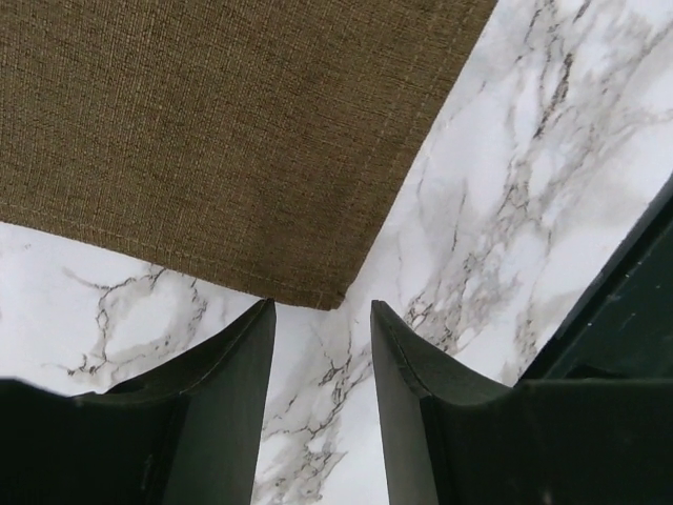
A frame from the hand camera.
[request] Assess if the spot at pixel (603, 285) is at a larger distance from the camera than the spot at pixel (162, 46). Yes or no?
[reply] Yes.
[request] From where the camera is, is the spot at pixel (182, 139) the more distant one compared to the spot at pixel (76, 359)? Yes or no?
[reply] No.
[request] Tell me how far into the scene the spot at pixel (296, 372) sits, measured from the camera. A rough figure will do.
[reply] I'd say 8 inches.
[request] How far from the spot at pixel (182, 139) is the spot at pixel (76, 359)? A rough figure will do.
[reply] The distance is about 5 inches.
